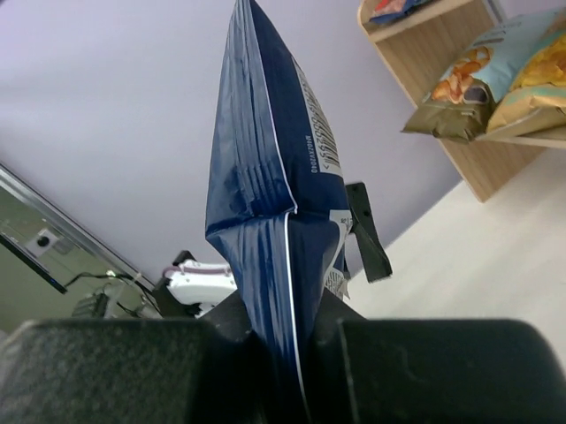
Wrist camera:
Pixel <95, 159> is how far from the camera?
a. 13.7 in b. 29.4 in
b. 29.4 in

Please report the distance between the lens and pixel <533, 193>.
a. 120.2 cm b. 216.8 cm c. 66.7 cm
c. 66.7 cm

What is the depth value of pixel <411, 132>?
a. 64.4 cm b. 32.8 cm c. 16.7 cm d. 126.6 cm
a. 64.4 cm

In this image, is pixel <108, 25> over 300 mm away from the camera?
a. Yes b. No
a. Yes

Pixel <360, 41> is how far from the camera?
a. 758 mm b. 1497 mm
a. 758 mm

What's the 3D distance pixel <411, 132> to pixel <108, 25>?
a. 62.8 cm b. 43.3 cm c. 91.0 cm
a. 62.8 cm

